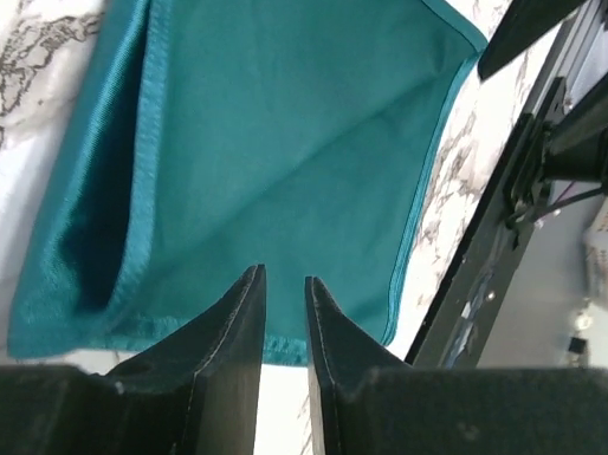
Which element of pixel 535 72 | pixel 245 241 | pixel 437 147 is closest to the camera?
pixel 245 241

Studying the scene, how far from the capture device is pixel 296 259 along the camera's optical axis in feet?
0.787

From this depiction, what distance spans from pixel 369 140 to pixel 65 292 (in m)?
0.187

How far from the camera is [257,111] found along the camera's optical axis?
0.207m

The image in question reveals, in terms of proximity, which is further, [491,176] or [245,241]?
[491,176]

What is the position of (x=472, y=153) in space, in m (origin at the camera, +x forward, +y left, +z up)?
(0.394, -0.143, 0.063)

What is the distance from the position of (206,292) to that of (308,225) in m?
0.069

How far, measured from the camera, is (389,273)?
1.027 ft

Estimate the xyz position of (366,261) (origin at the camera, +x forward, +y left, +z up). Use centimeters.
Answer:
(29.0, -3.9, -2.1)

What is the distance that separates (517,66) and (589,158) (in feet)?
0.404

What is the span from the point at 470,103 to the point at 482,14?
0.230 feet

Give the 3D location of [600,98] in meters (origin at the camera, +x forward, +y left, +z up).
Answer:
(0.187, -0.120, 0.052)

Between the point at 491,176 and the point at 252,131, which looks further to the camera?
the point at 491,176

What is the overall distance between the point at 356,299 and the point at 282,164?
0.108 meters

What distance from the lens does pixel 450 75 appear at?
1.058ft

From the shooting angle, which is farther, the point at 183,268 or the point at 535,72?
the point at 535,72

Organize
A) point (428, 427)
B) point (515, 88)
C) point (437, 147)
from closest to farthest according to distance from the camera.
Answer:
point (428, 427) < point (437, 147) < point (515, 88)

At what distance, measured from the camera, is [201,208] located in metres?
0.191

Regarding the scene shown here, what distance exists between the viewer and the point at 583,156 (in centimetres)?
47.3

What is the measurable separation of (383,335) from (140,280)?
0.203 m

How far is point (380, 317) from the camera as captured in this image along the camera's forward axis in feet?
1.005

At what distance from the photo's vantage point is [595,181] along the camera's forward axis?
1.554ft

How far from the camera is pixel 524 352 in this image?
0.608 metres
